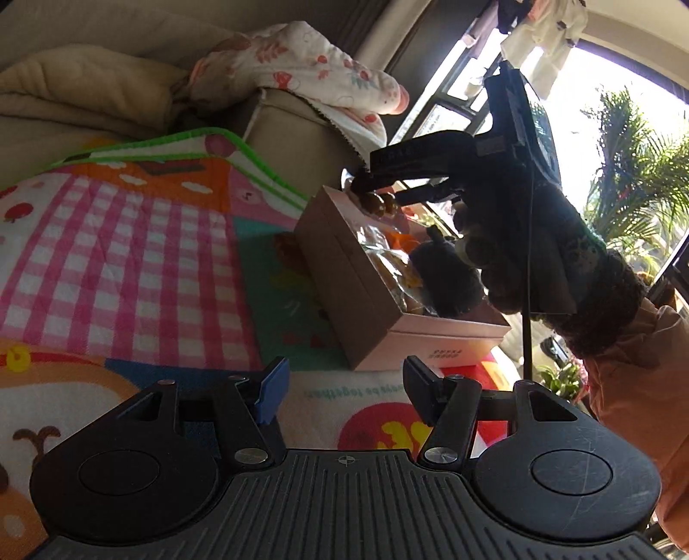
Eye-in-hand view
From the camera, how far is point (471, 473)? 5.5 cm
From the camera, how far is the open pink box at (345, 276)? 28.3 cm
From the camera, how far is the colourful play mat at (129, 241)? 22.2 cm
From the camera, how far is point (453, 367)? 34.0 cm
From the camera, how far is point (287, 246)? 35.0 cm
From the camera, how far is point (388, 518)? 4.4 cm
